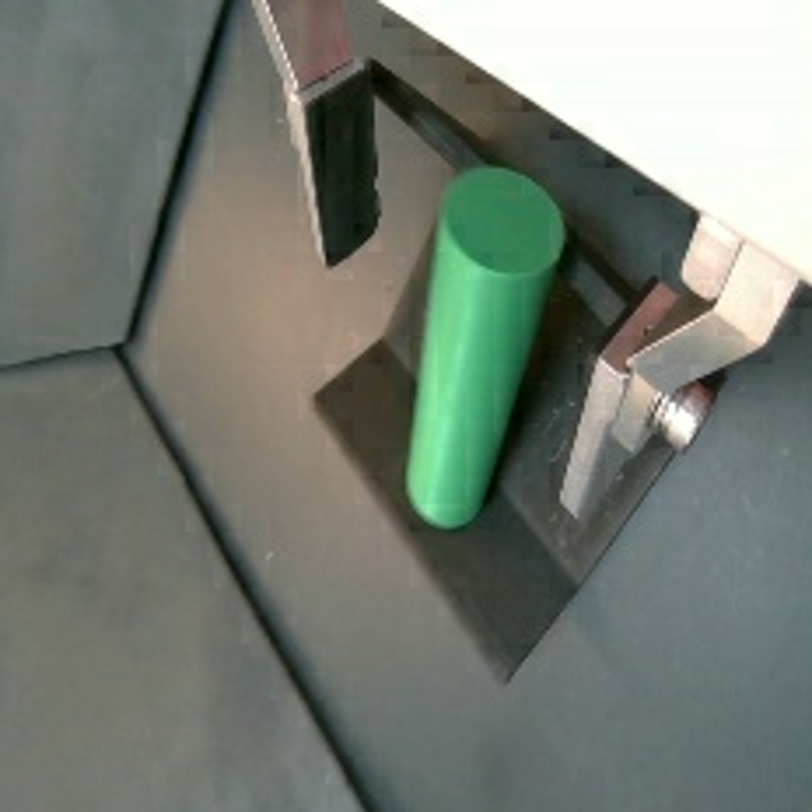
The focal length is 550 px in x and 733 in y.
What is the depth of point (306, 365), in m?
0.288
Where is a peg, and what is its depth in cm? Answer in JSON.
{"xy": [477, 344], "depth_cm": 14.9}
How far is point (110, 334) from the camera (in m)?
0.367
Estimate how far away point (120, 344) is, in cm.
38.3
